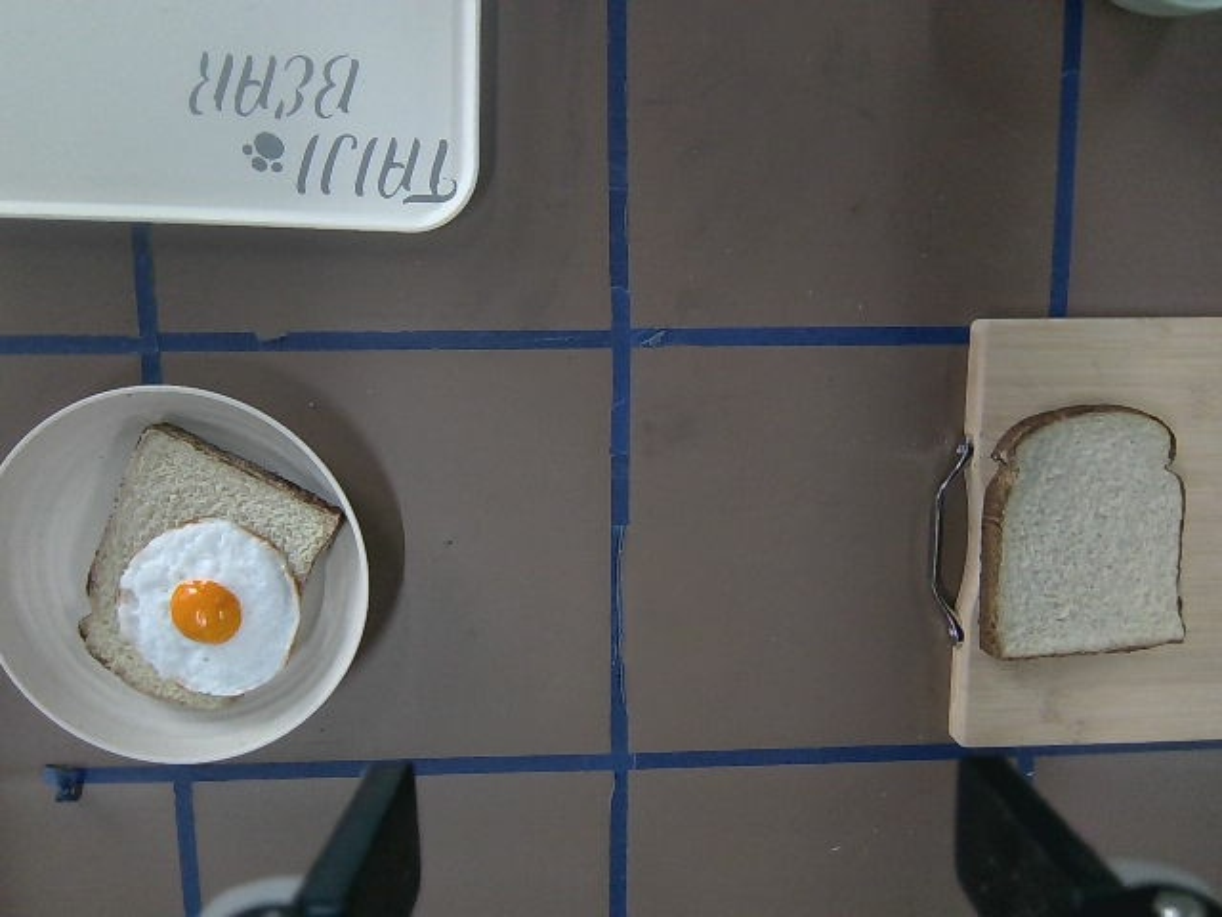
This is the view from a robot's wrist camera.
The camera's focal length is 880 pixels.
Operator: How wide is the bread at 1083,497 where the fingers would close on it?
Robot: 106 mm
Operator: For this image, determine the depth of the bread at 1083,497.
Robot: 465 mm
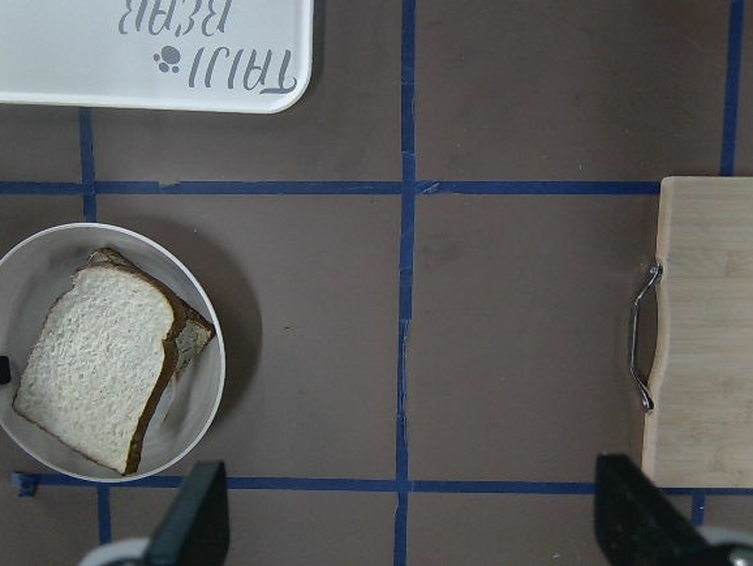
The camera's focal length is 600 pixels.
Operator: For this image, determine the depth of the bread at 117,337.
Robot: 447 mm
